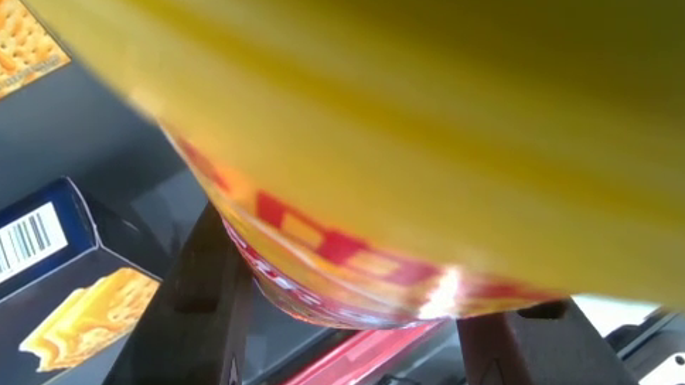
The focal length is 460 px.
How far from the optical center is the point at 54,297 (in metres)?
0.163

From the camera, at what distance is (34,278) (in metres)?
0.149

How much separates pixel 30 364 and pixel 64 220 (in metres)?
0.090

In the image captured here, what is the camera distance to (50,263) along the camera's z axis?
0.151 meters

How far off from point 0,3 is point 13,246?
0.171m

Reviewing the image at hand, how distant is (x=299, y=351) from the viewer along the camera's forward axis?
0.241 metres

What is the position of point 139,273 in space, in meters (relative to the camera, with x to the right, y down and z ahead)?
(-0.086, 0.034, 0.189)

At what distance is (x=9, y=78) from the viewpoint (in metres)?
0.273

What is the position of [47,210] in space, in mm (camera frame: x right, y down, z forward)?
(-107, 6, 159)

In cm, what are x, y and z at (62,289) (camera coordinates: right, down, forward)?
(-10.3, 3.6, 16.2)

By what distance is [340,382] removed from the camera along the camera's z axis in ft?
0.790

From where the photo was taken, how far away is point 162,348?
7.2 cm

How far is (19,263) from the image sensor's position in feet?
0.496

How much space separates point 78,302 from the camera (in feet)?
0.572
